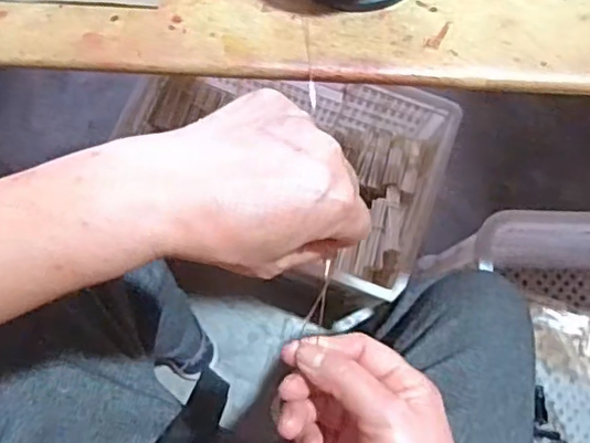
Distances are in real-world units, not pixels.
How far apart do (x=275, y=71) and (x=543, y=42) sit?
6.41 inches

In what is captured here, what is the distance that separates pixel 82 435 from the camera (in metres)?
0.498

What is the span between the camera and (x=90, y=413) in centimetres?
50.9

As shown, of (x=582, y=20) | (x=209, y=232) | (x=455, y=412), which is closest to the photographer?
(x=209, y=232)

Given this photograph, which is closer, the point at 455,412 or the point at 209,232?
the point at 209,232

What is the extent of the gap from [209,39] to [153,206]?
0.153 m

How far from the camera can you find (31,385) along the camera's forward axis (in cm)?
52.2

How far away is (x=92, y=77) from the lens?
1.143 metres

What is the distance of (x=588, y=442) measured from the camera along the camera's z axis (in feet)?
3.527

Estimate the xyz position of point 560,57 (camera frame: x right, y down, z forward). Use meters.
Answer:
(0.156, -0.098, 0.393)

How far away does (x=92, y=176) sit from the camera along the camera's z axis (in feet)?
0.840

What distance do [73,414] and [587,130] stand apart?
1.007 meters

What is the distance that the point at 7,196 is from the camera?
253 mm

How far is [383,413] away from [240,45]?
8.47 inches

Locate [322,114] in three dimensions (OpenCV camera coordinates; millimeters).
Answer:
(39, -172, 1019)

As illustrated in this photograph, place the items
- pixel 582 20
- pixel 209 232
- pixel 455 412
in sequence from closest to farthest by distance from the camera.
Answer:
pixel 209 232
pixel 582 20
pixel 455 412

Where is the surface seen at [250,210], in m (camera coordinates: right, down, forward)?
(-0.020, -0.005, 0.275)

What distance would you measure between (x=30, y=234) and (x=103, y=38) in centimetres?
16.6

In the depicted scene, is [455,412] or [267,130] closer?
[267,130]

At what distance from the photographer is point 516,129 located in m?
1.144

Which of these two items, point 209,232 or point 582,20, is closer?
point 209,232

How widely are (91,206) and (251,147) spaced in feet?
0.244

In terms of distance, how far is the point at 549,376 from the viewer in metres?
1.097
